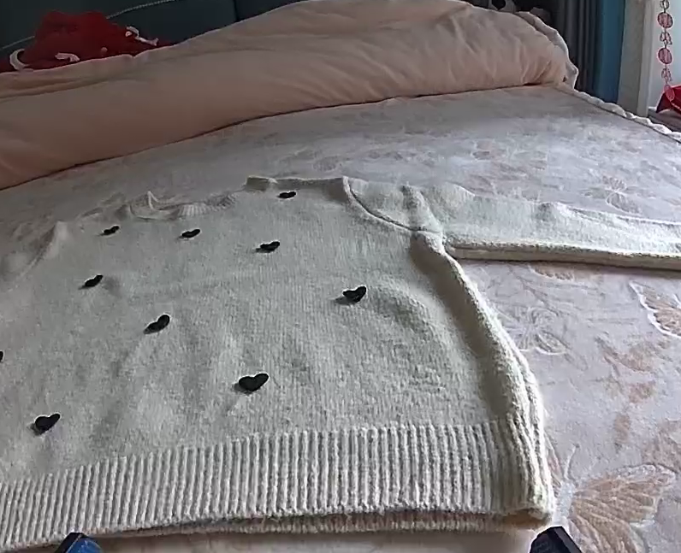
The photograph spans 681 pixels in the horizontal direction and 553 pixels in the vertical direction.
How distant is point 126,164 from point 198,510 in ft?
2.716

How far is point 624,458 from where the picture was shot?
0.269 metres

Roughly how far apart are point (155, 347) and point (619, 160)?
815mm

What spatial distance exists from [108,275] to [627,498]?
1.622ft

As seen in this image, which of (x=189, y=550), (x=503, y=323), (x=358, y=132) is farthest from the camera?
(x=358, y=132)

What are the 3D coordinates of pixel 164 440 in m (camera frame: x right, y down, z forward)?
(-0.105, 0.095, 0.293)

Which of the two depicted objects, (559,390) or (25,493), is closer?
(25,493)

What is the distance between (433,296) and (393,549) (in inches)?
8.78

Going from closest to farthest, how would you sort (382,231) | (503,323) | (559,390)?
(559,390)
(503,323)
(382,231)

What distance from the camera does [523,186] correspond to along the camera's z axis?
0.684 meters

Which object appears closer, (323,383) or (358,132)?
(323,383)

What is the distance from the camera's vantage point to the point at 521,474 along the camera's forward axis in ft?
0.803

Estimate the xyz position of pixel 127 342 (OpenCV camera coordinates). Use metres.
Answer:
(-0.168, 0.048, 0.395)

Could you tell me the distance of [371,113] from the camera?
3.583 feet

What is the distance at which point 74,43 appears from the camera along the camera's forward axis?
4.035 ft

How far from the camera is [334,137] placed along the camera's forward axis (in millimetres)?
922

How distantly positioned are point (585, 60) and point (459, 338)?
192.1 centimetres

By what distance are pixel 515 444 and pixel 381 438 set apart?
76 mm

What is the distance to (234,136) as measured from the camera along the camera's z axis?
0.998 m

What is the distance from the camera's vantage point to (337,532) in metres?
0.242

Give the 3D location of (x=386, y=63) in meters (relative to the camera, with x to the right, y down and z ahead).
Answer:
(0.113, -0.527, 1.223)

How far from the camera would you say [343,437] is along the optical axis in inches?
11.55

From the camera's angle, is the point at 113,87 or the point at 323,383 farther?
the point at 113,87
